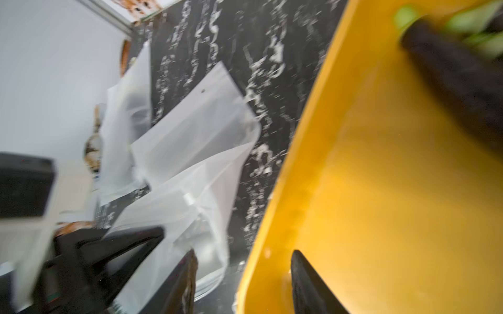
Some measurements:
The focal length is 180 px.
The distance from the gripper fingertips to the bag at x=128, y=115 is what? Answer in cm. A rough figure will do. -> ~43 cm
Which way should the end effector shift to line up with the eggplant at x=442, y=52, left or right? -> right
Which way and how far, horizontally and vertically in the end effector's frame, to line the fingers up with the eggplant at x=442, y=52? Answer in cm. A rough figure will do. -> right by 15 cm and up by 10 cm
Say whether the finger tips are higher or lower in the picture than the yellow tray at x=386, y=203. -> lower
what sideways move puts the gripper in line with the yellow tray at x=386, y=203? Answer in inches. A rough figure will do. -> right by 5 in
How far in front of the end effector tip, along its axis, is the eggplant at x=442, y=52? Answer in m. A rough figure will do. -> ~0.09 m
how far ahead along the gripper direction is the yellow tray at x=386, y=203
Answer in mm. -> ~68 mm
